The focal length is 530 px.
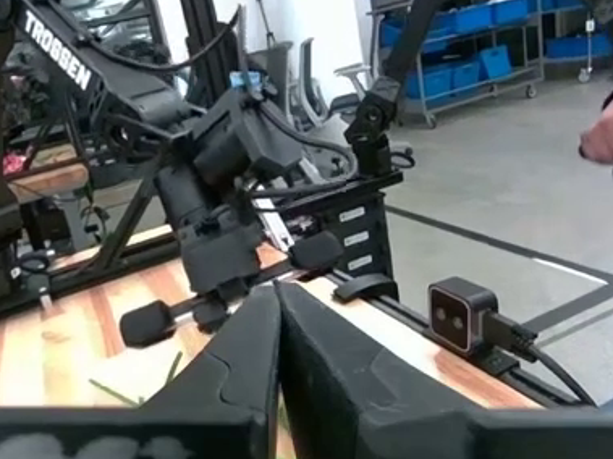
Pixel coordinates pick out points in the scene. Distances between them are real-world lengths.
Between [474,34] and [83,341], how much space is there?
5404 millimetres

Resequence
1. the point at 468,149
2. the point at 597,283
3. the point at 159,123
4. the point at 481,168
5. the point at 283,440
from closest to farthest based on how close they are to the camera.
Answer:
the point at 283,440 < the point at 159,123 < the point at 597,283 < the point at 481,168 < the point at 468,149

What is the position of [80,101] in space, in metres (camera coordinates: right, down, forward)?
(-0.202, -0.115, 0.441)

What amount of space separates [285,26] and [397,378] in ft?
14.983

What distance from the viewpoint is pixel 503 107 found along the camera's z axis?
542.4 cm

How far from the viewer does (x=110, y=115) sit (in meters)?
0.428

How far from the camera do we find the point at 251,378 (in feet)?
0.217

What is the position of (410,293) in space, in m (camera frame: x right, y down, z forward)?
(0.434, 0.274, 2.345)

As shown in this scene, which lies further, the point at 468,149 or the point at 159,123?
the point at 468,149

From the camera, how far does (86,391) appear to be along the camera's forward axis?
1.512ft

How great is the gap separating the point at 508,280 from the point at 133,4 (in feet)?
13.570

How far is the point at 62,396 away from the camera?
45.8 centimetres

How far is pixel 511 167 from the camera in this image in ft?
12.055

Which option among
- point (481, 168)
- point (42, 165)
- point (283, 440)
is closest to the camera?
point (283, 440)

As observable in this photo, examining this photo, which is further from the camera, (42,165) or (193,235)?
(42,165)

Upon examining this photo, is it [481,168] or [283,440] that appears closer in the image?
[283,440]

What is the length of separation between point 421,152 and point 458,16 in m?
1.541

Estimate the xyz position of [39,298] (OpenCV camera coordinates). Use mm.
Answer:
(-353, 92, 654)

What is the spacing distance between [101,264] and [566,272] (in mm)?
2083

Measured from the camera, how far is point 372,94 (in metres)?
0.837

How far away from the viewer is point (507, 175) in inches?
139.94

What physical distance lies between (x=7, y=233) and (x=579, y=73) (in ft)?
20.309

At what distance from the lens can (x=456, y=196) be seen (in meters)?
3.332
